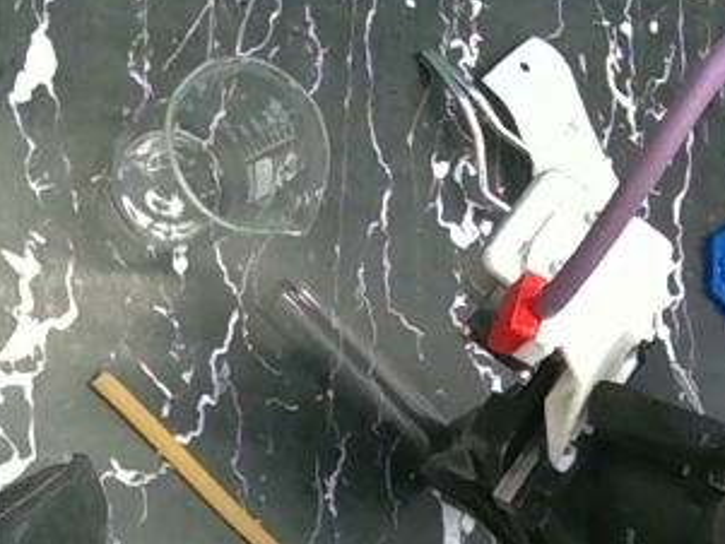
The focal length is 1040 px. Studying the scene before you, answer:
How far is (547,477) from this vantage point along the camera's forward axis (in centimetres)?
31.8

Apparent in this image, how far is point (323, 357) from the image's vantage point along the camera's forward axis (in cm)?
42.4

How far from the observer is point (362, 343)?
1.423ft

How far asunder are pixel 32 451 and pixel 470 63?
25.7 centimetres

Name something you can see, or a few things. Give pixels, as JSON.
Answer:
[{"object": "clear beaker", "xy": [232, 148]}]

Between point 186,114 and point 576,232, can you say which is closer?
point 576,232

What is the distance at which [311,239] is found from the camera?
42.8 centimetres

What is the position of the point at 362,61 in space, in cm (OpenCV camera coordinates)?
(0.1, -8.9, 45.2)

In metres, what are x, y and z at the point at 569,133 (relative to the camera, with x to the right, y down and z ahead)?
(0.098, -0.064, 0.493)

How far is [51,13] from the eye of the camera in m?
0.385

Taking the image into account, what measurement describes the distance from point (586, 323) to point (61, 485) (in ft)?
0.582

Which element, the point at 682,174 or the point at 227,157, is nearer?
the point at 227,157

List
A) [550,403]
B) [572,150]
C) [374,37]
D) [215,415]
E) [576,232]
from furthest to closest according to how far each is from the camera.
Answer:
[572,150] > [374,37] > [215,415] > [550,403] > [576,232]

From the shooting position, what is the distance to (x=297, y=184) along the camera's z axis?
16.71 inches

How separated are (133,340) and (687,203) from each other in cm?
31.0

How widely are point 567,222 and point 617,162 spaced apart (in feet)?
0.834

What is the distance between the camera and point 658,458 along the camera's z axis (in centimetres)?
31.8

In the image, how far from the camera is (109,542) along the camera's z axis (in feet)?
1.213
